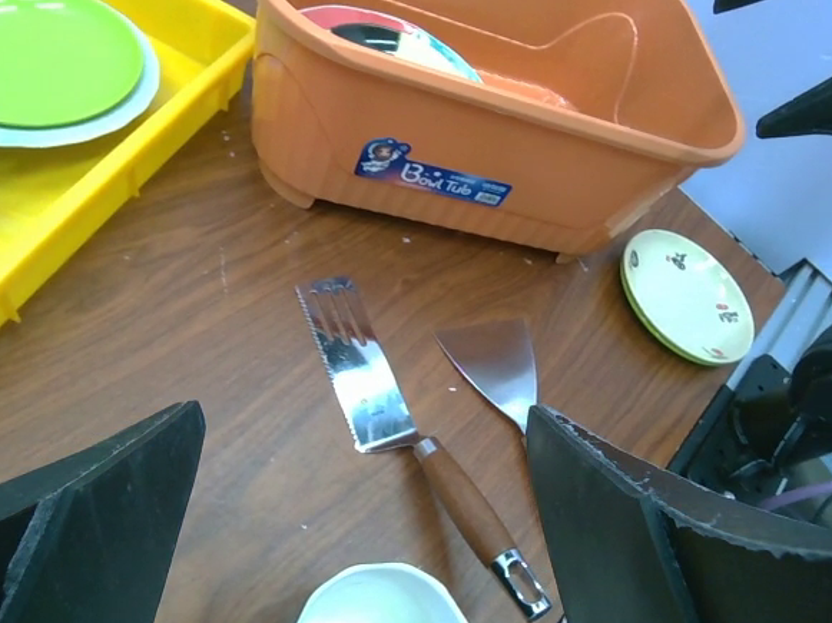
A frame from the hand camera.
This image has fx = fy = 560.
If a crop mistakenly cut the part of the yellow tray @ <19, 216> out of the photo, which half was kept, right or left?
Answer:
right
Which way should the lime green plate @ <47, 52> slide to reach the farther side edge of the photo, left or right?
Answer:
right
